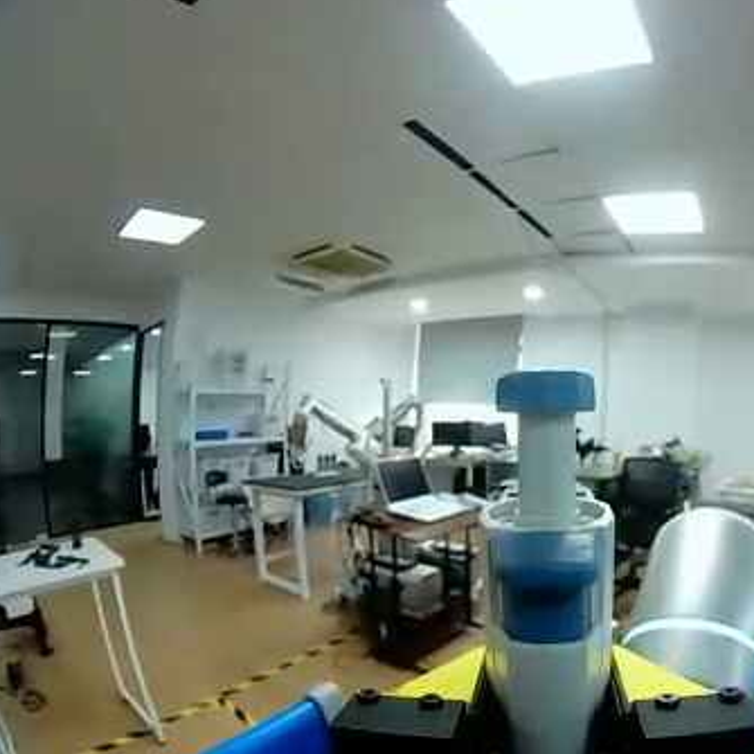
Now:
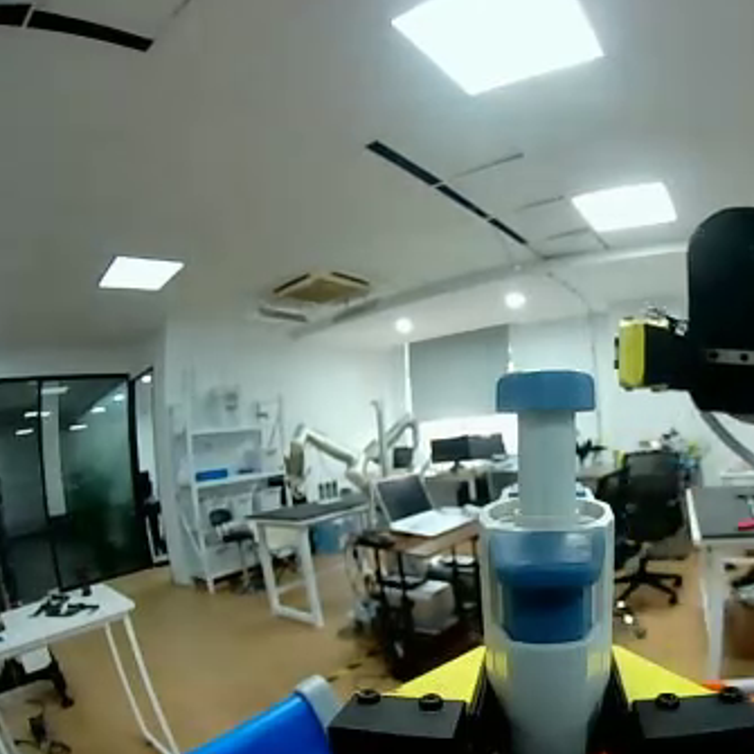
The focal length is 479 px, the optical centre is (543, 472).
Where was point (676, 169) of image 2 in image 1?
[707, 182]
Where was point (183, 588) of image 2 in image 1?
[171, 546]
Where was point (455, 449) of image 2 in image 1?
[456, 433]
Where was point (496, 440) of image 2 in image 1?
[498, 428]
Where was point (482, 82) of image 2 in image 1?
[528, 73]
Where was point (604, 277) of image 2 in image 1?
[625, 280]
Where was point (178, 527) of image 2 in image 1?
[173, 484]
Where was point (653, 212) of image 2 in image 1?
[682, 221]
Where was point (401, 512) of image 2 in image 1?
[399, 493]
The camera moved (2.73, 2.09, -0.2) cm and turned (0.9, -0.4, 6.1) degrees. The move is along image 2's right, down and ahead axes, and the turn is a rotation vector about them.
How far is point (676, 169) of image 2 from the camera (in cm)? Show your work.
Match in image 1: (707, 182)
Lens distortion: too large to triangulate
Depth by eye ~ 230.2 cm
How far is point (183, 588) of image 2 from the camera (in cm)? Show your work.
Match in image 1: (171, 546)
Lens distortion: too large to triangulate
Depth by eye ~ 350.5 cm
